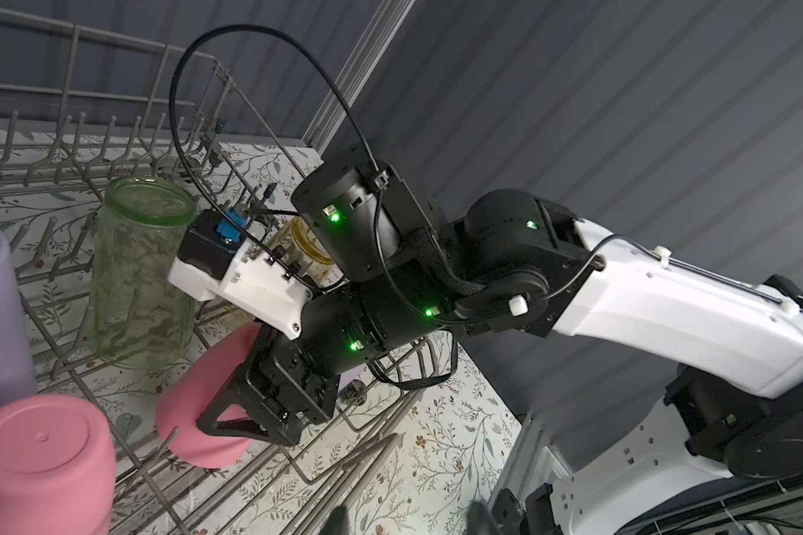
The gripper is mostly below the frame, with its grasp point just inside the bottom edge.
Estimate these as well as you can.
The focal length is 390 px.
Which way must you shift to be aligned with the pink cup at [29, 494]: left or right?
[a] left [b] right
a

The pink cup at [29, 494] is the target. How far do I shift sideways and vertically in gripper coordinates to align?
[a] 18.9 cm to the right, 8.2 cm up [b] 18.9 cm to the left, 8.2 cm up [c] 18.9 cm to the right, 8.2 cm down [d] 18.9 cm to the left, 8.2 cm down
d

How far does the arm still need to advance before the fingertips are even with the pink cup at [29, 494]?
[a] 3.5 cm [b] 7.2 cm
b

